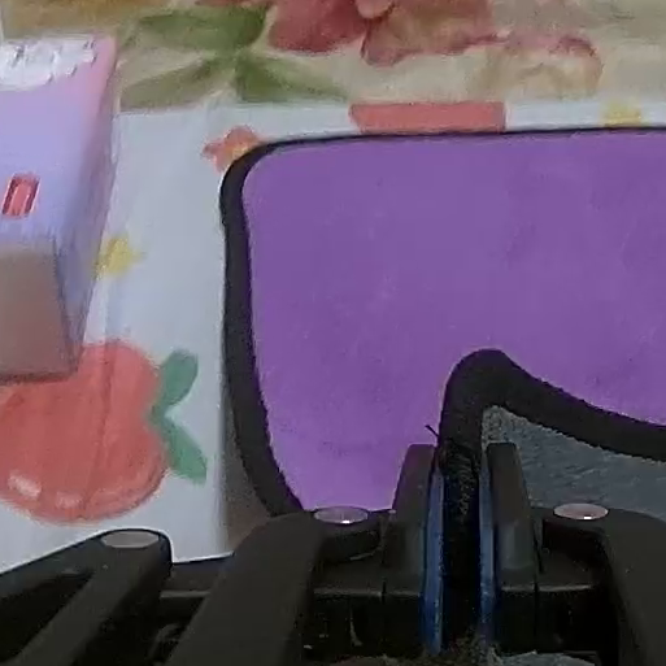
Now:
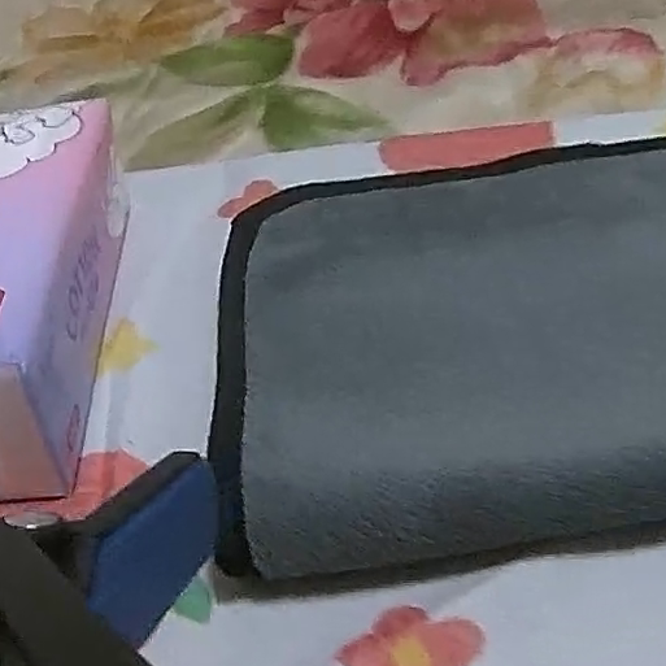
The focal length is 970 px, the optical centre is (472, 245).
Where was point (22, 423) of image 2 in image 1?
[45, 298]
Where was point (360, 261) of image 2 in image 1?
[337, 198]
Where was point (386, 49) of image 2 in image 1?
[347, 31]
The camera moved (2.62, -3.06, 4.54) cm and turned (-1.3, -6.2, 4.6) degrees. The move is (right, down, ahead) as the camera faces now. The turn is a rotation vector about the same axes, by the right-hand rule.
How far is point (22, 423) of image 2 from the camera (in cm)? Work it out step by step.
Match in image 1: (45, 298)
Lens distortion: too large to triangulate
Estimated depth ≈ 24.8 cm
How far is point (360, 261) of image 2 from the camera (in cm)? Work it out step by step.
Match in image 1: (337, 198)
Lens distortion: small
With the camera's turn undone = (337, 198) rotated by (1.3, 6.2, -4.6) degrees = (438, 183)
Shift in x = 438 − 360 = 78 px
Pixels from centre = 438 − 472 = -34 px
Depth = (focal length × move right − pixels from centre × move ahead) / shift = (970 × 2.62 − (-34) × 4.54) / 78 = (2541.4 − (-154.36)) / 78 = 2695.76 / 78 = 34.6 cm
